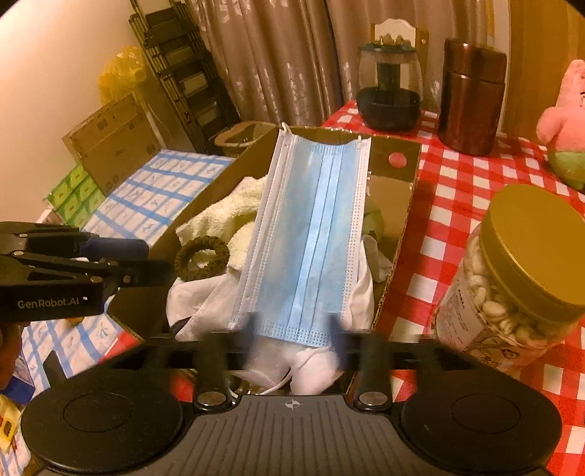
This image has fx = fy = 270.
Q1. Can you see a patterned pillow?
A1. no

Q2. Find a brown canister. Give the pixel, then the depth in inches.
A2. (472, 96), 12.4 inches

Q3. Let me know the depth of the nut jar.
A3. about 3.9 inches

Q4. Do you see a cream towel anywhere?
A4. yes

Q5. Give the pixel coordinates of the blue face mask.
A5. (311, 234)

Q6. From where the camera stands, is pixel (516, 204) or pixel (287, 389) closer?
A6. pixel (516, 204)

